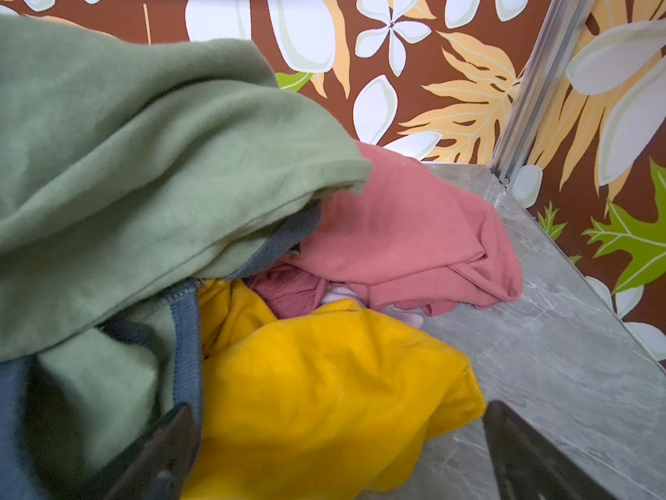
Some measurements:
the surface at <184, 399> depth (from camera): 106mm.
depth to the surface at <323, 342>: 151mm.
depth of the surface at <238, 28>: 370mm.
